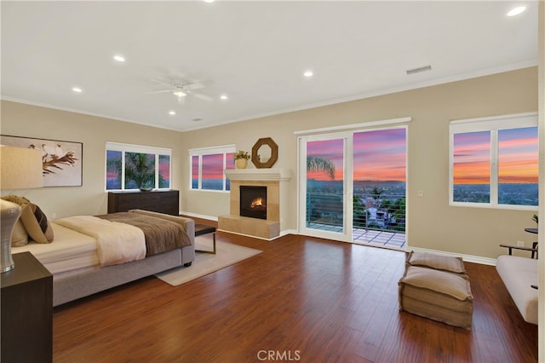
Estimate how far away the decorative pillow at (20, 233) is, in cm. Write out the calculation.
Edges: (19, 219), (19, 246)
Actual size ≈ 25.7 cm
Size in the image = 246 - 219 = 27 px
Focal length ≈ 240 px
Depth = focal length · actual size / size in the image = 240 · 25.7 / 27 = 228.4 cm
